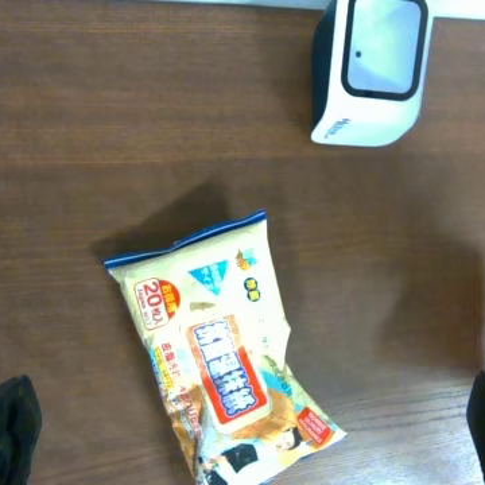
how far till the fingertips are even with the packet located at (200, 290)
(Unit: millimetres) 232 millimetres
Sideways move to line up with the packet located at (200, 290), please. (Unit: millimetres) Left by 47 millimetres
